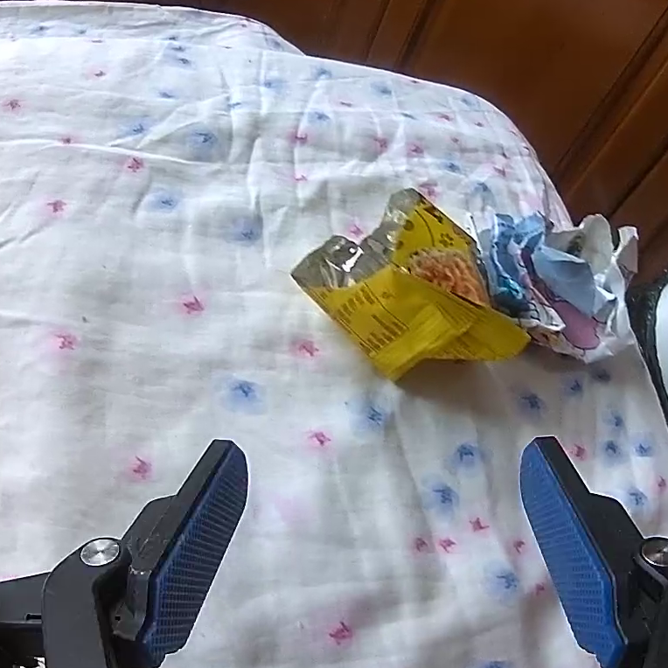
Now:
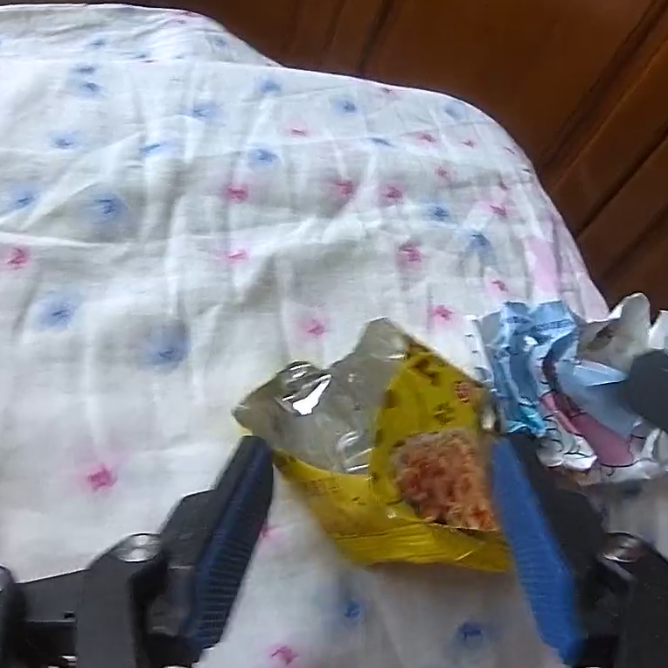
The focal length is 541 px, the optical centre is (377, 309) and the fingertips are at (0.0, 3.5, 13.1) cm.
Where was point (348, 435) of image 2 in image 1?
[378, 264]
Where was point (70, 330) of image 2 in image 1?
[174, 213]
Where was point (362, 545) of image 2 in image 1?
[384, 358]
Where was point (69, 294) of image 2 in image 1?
[174, 191]
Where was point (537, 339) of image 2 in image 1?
[519, 241]
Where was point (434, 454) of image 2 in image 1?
[440, 265]
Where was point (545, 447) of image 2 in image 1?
[524, 313]
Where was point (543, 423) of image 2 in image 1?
[521, 290]
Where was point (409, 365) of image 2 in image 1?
[421, 208]
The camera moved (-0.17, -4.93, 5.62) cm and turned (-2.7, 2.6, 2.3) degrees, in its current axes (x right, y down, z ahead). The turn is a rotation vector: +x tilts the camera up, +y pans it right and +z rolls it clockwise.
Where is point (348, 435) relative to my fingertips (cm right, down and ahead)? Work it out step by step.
Same point in image 1: (378, 264)
Lens distortion: small
Without the rotation = (378, 264) rotated by (2.7, -2.6, -2.3) degrees = (351, 239)
Shift in y = 239 - 435 = -196 px
Pixels from centre = 239 - 309 = -70 px
Depth = (focal length * move down - pixels from centre * move ahead) / shift = (541 * (-4.93) - (-70) * 5.62) / (-196) = (-2667.13 - (-393.4)) / (-196) = -2273.73 / (-196) = 11.6 cm
Right of the camera = (x - centre x) * depth / focal length = (348 - 377) * 11.6 / 541 = -0.6 cm
Down from the camera = (y - centre y) * depth / focal length = (435 - 309) * 11.6 / 541 = 2.7 cm
From the fingertips = (right, down, depth) - fingertips = (-0.6, 2.7, 11.6) - (0.0, 3.5, 13.1) = (-0.6, -0.8, -1.5) cm
Between the fingers? maybe
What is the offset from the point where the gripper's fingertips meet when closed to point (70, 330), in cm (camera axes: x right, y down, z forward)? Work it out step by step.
Same point in image 1: (174, 213)
Lens distortion: too large to triangulate
Depth ≈ 13.5 cm
Right of the camera ≈ -8.7 cm
Down from the camera ≈ 0.6 cm
From the fingertips = (right, down, depth) - fingertips = (-8.7, 0.6, 13.5) - (0.0, 3.5, 13.1) = (-8.7, -2.9, 0.4) cm
Between the fingers? no
